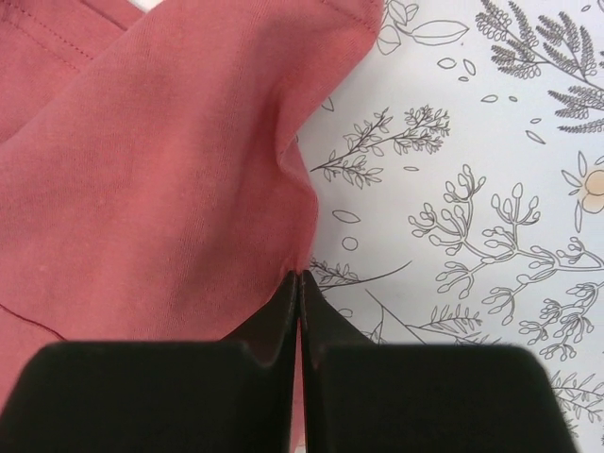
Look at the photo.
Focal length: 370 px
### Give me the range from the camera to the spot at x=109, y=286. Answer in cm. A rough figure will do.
14 cm

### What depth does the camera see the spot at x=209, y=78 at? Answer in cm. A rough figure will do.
13 cm

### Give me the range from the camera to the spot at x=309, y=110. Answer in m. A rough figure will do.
0.14 m

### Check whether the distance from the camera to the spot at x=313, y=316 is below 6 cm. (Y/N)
N

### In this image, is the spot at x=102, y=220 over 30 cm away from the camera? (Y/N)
N

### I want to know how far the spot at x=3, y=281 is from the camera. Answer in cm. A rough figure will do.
15 cm

